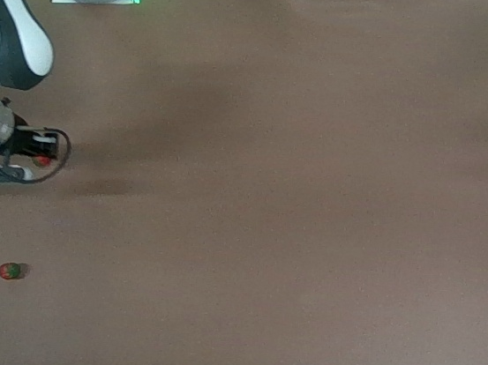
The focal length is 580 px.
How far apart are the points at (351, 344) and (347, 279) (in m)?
0.12
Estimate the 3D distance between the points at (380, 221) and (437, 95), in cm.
29.6
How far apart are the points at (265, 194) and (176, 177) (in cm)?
17.9
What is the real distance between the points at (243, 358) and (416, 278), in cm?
34.5
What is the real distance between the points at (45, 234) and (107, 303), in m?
0.19
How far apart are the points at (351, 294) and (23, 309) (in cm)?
59.6
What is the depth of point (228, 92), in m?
1.19
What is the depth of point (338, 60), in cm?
120.7
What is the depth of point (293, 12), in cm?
122.9
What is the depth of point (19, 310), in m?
1.04
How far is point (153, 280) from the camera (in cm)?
105.7
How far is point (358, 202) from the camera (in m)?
1.10
